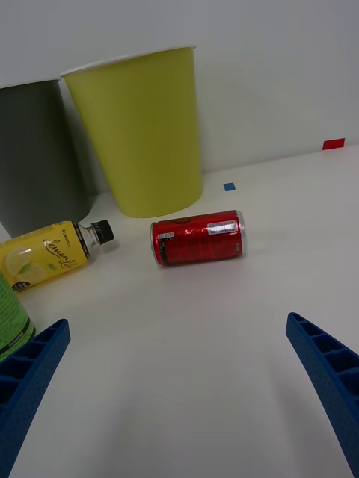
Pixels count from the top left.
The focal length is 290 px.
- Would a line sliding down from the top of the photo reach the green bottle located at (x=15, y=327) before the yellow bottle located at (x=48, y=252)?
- No.
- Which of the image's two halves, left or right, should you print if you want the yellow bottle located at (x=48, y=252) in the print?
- Left.
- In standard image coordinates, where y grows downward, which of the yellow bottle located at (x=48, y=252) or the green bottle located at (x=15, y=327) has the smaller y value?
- The yellow bottle.
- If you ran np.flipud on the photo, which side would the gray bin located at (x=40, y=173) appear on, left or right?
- Left.
